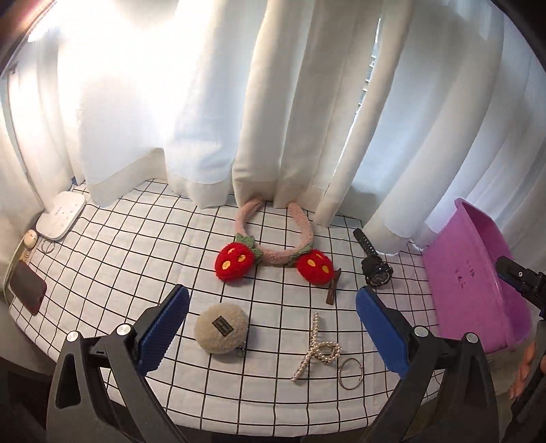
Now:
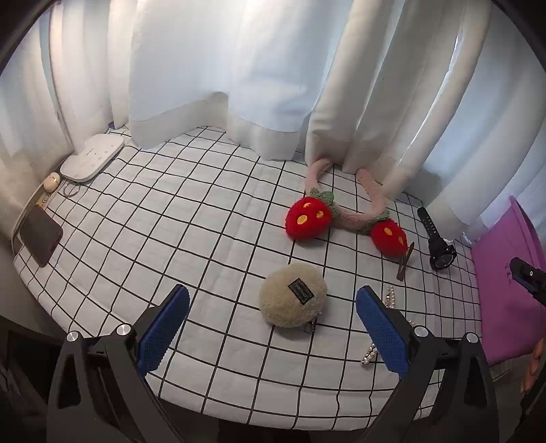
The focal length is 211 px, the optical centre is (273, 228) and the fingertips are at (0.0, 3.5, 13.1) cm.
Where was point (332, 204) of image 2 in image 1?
[253, 246]
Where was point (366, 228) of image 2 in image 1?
[291, 262]
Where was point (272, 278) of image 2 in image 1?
[202, 316]
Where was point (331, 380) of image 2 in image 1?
[265, 395]
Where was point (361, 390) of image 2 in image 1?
[295, 402]
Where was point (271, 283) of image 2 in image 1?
[200, 320]
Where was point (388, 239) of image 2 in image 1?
[312, 269]
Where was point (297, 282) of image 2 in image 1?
[219, 319]
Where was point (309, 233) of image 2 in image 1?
[235, 275]
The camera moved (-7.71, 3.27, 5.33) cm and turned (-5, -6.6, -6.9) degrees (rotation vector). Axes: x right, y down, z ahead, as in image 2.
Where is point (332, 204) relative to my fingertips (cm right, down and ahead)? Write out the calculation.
In image 1: (253, 246)
Lens distortion: small
With the camera's turn undone = (253, 246) rotated by (5, 6.6, 6.9) degrees = (276, 226)
Shift in x = 276 − 332 = -56 px
Pixels from centre = 276 − 273 = 3 px
Depth = (focal length × move right − pixels from centre × move ahead) / shift = (211 × (-7.71) − 3 × 5.33) / (-56) = (-1626.81 − 15.99) / (-56) = -1642.8 / (-56) = 29.3 cm
Right of the camera ≈ 8.4 cm
Down from the camera ≈ -3.4 cm
Offset = (right, down, depth) − fingertips = (8.4, -3.4, 29.3) − (0.0, 3.5, 13.1) = (8.4, -6.9, 16.2) cm
Between the fingers? no
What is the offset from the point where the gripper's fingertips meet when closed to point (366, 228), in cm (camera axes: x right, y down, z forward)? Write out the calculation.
In image 1: (291, 262)
Lens distortion: too large to triangulate
Depth ≈ 30.2 cm
Right of the camera ≈ 14.3 cm
Down from the camera ≈ 0.0 cm
Offset = (right, down, depth) − fingertips = (14.3, 0.0, 30.2) − (0.0, 3.5, 13.1) = (14.3, -3.5, 17.1) cm
Between the fingers? no
